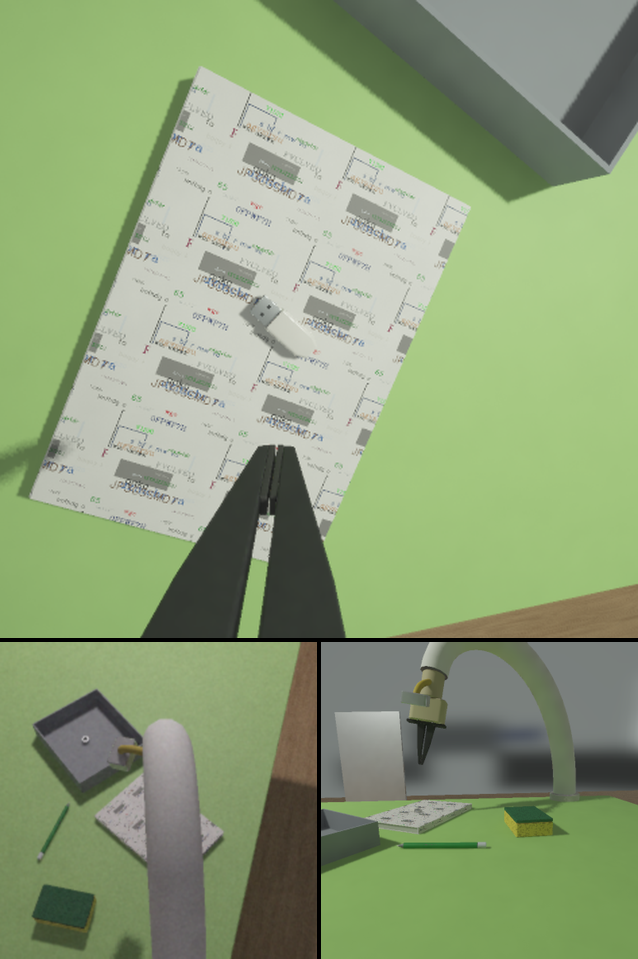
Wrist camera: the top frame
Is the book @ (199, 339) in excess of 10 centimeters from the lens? Yep
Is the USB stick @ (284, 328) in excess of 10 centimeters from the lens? Yep
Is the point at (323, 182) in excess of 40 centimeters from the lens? Nope
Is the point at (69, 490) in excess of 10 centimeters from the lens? Yep
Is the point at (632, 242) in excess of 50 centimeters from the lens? Nope
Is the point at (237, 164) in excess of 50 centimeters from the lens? Nope
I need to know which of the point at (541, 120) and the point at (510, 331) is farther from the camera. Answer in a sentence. It would be the point at (510, 331).
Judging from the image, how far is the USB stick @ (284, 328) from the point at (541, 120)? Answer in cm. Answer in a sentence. I'd say 16.9 centimeters.
